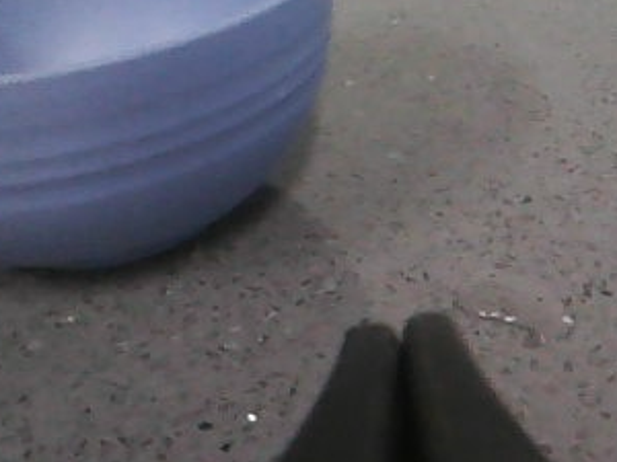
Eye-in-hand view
Give the depth of the spot at pixel (303, 60) relative to the camera. Roughly is fine. Around 253 millimeters
The spot at pixel (387, 181) — depth? Roughly is fine. Around 304 millimeters
Need to know the nearer one: the spot at pixel (550, 424) or the spot at pixel (451, 187). The spot at pixel (550, 424)
What distance is the spot at pixel (245, 274) from the camera at? Roughly is fine. Around 274 millimeters
Tell me how far into the scene the spot at pixel (126, 245) sits, measured from the camera. Roughly is fine. Around 261 millimeters
How far is the spot at pixel (114, 409) located from the spot at pixel (303, 60)? Roughly is fine. Around 94 millimeters
The spot at pixel (126, 245) is how far from the spot at pixel (550, 424)? Roughly is fine. Around 114 millimeters
For this image, determine the depth of the spot at pixel (114, 409). Roughly is fine. Around 237 millimeters
